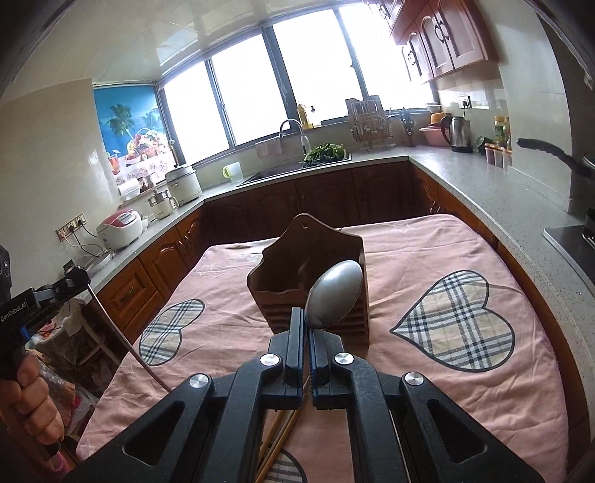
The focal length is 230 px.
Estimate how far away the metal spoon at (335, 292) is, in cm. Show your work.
Physical size ≈ 3.7 cm
Opposite edges: (309, 326), (358, 263)
Size in the image = √((358 − 309)² + (326 − 263)²) = 80 px
Distance from the camera = focal length × physical size ÷ size in the image = 230 × 3.7 ÷ 80 = 10.6 cm
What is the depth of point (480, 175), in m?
0.63
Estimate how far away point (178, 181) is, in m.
1.54
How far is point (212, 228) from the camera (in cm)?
165.0
